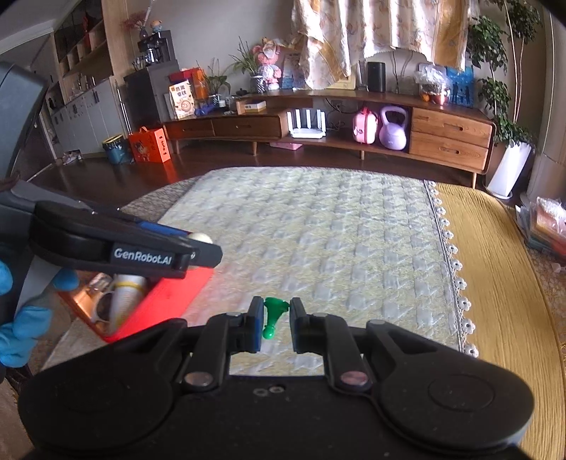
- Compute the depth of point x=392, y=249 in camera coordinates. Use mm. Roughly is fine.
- 362 millimetres
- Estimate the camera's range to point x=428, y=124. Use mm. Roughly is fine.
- 1196 millimetres
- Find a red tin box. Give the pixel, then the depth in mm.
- x=159, y=301, 274 millimetres
